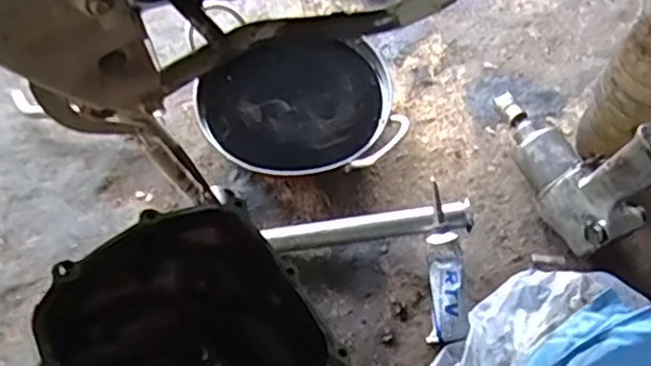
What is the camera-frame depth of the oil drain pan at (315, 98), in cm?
77.3
